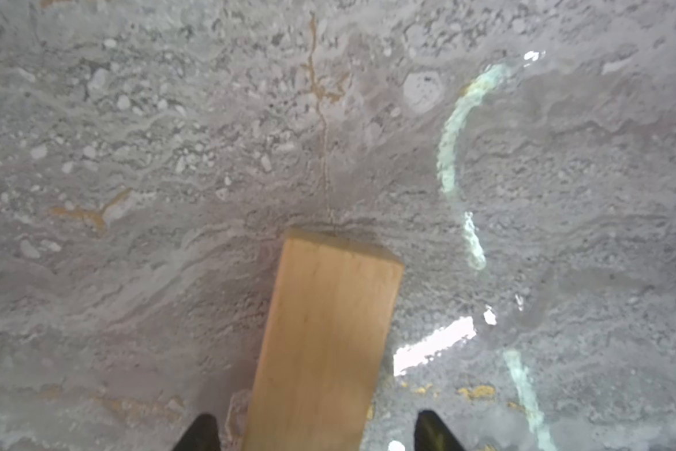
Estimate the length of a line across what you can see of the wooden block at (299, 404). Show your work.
Actual size: about 2.9 cm
Edges: (252, 393), (365, 420)
Size in pixels = sqrt((365 - 252)^2 + (420 - 393)^2) = 116 px
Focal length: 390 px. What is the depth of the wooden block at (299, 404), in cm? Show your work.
Distance from the camera = focal length * actual size / size in pixels = 390 * 2.9 / 116 = 9.8 cm
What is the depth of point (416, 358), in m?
0.112
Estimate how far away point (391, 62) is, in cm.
10.0
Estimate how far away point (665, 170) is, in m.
0.109
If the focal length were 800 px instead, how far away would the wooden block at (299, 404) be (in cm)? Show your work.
Distance from the camera = focal length * actual size / size in pixels = 800 * 2.9 / 116 = 20.0 cm
